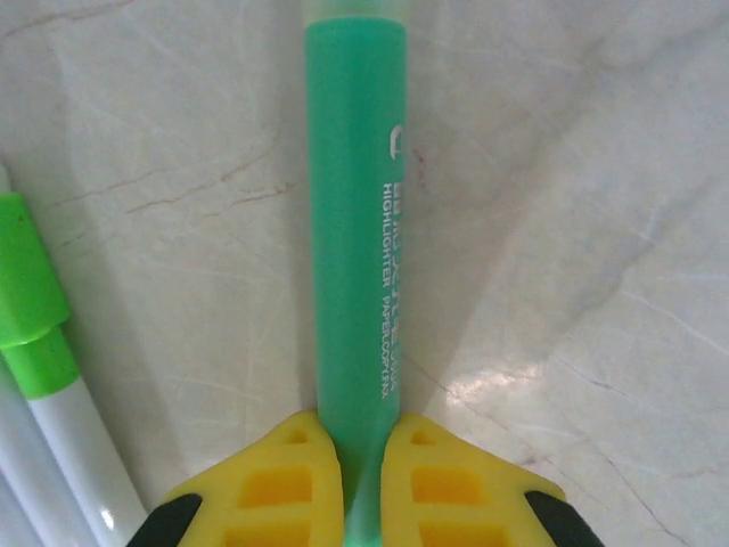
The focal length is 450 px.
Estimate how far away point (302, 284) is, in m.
0.086
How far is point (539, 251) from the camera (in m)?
0.087
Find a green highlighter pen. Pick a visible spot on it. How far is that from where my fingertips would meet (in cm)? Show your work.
Where the fingertips would meet: at (361, 444), depth ≈ 9.3 cm
Green highlighter pen: at (355, 37), depth ≈ 6.0 cm
Ahead = object depth - fingertip depth = 6.0 - 9.3 = -3.3 cm
Right of the fingertips ≈ -0.1 cm
Down from the fingertips ≈ -6.7 cm
Distance = √(ahead² + right² + down²) = √((-3.3)² + (-0.1)² + (-6.7)²) = 7.5 cm
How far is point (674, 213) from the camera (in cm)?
8.6
